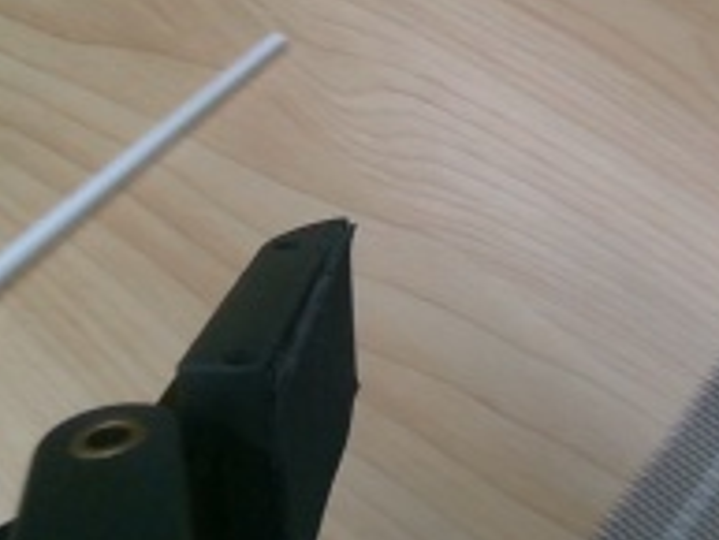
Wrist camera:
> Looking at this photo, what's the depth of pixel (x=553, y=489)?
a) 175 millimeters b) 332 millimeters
a
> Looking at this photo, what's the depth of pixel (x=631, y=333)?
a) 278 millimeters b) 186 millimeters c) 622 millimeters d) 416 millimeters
b
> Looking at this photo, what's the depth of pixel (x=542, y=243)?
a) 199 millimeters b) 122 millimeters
a
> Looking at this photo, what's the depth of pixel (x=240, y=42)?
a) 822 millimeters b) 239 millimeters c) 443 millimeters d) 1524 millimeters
b
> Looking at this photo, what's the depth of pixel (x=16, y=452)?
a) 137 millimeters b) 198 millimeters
b
